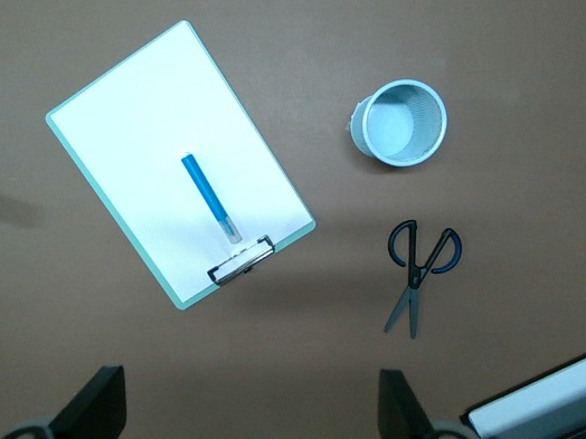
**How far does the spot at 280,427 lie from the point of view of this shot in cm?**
61.5 cm

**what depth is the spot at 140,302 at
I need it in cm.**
58.6 cm

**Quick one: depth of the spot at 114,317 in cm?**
58.9 cm

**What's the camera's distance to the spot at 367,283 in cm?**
58.6 cm

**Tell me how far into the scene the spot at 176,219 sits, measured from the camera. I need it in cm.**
56.8 cm

